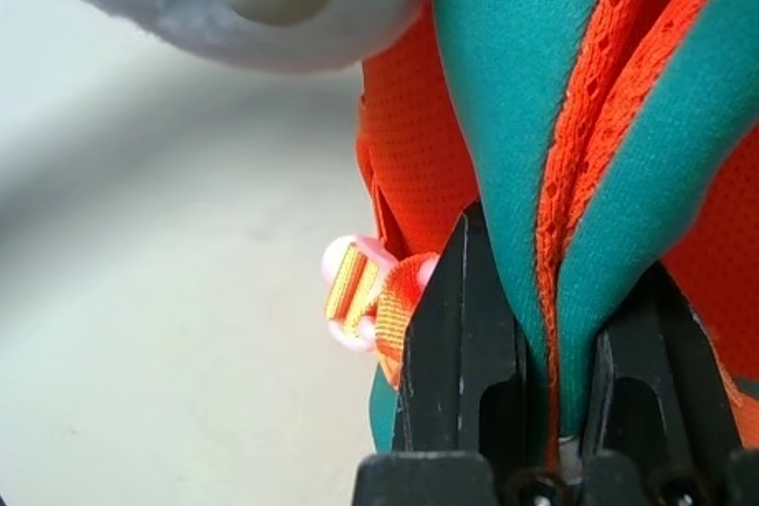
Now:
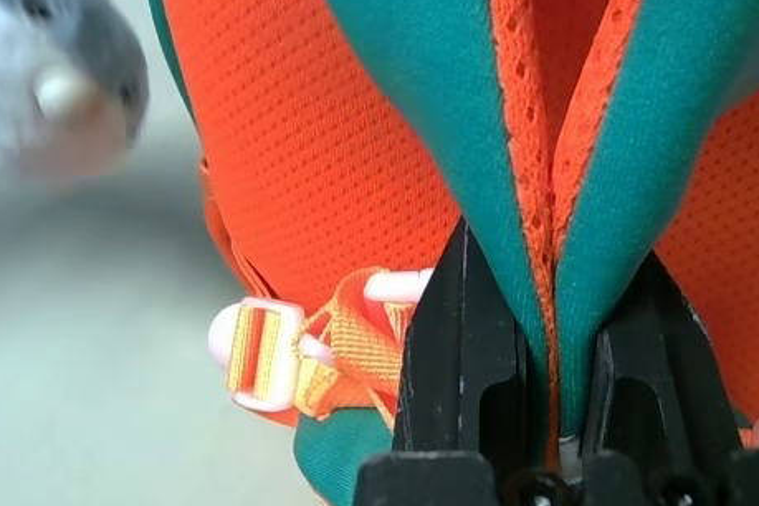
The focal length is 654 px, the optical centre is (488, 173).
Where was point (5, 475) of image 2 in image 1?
[150, 362]
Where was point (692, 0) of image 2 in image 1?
moved
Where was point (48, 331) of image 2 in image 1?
[193, 238]
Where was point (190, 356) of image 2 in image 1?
[319, 283]
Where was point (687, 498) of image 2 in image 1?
on the gripper
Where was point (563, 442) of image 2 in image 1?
moved
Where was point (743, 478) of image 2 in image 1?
on the gripper
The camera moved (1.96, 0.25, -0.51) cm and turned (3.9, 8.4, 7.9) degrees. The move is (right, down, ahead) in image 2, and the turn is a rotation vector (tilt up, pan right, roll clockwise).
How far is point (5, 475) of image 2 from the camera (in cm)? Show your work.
Match in image 1: (150, 362)
Lens distortion: too large to triangulate
Depth ≈ 24.7 cm
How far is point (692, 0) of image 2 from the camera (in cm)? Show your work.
Match in image 1: it moved, so can't triangulate
Depth ≈ 7.7 cm
